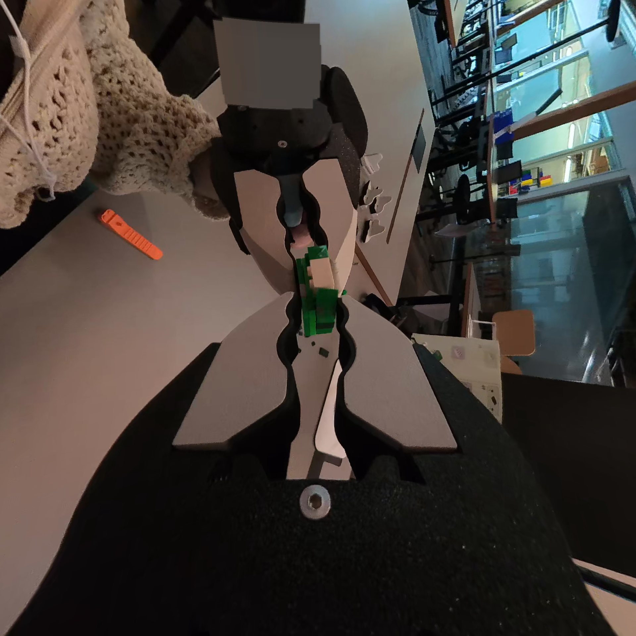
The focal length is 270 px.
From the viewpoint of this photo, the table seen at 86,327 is 11 inches away.
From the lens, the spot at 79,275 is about 11 inches away.
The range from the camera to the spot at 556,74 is 179 inches.
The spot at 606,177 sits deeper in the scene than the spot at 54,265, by 160 inches.
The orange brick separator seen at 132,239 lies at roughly 13 inches from the camera.
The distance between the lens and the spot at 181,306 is 15 inches.
